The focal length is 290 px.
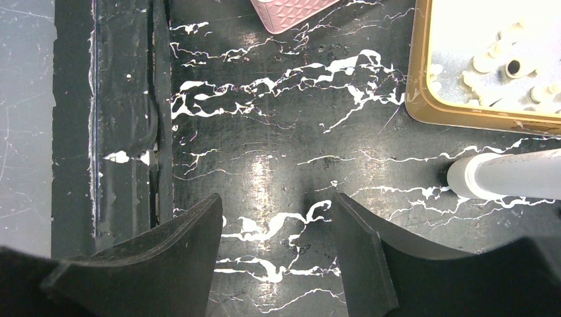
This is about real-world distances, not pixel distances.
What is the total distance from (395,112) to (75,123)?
0.342 m

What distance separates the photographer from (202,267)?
0.358 feet

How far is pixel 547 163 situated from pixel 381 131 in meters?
0.136

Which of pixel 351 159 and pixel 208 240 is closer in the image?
pixel 208 240

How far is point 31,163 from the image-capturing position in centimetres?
32.4

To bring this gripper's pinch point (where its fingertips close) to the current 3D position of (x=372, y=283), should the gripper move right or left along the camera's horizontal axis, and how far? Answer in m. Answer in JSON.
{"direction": "right", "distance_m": 0.029}

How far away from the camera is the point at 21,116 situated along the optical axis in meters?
0.333

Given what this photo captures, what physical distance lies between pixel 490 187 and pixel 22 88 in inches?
18.91

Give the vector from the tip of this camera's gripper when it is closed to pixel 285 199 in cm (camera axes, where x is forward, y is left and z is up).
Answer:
(12.4, -0.6, -1.7)

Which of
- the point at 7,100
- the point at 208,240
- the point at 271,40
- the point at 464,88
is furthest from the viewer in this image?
the point at 7,100

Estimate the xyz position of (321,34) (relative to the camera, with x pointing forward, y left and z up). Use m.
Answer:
(0.282, -0.040, 0.125)

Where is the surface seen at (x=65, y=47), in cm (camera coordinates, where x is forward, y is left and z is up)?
(33.1, 25.1, 13.3)

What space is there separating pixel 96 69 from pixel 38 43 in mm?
89

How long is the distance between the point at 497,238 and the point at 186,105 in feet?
1.027

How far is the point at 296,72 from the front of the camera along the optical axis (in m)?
0.283

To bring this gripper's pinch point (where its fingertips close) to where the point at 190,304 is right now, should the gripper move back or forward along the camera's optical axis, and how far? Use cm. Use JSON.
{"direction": "back", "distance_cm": 5.6}

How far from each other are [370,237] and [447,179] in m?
0.190

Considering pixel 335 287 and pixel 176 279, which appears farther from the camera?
pixel 335 287

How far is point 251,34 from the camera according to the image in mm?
294

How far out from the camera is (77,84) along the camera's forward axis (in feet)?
1.061

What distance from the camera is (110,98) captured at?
31.8 cm

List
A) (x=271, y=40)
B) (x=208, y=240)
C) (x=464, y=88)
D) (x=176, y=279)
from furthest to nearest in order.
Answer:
(x=271, y=40) > (x=464, y=88) > (x=208, y=240) > (x=176, y=279)

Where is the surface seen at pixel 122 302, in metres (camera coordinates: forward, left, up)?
(0.055, 0.031, -0.028)

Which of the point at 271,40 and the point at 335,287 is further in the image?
the point at 271,40

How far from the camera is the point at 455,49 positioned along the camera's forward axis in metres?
0.254

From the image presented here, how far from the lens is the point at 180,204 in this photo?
11.44 inches

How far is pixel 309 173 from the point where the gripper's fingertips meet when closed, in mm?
126
